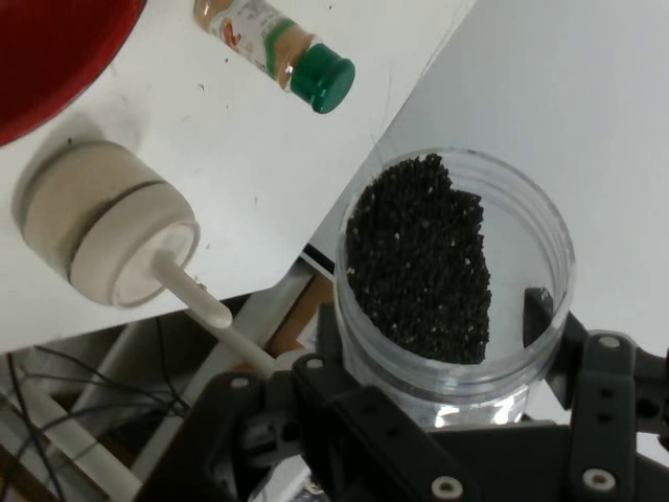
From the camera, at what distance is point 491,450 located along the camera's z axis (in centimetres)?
11.2

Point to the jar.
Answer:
(439, 272)

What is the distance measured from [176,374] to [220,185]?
1150 mm

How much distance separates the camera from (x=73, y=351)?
1.58 meters

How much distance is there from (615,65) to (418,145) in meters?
0.31

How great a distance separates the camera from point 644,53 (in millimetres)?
879

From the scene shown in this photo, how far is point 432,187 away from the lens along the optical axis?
0.606ft

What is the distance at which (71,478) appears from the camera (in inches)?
59.01

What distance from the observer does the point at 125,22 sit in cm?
26.2

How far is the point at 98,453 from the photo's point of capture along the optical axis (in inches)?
34.53

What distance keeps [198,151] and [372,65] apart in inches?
10.45

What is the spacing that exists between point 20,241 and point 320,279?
3.666 ft

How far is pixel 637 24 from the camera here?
0.88m

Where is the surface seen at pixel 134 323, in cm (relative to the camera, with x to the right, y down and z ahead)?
(-45.3, 16.5, 143.3)

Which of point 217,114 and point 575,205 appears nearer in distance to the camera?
point 217,114

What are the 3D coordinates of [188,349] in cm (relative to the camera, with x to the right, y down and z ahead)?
(-36.7, 24.9, 158.3)

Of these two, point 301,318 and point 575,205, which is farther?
point 301,318

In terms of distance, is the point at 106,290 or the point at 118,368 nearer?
the point at 106,290
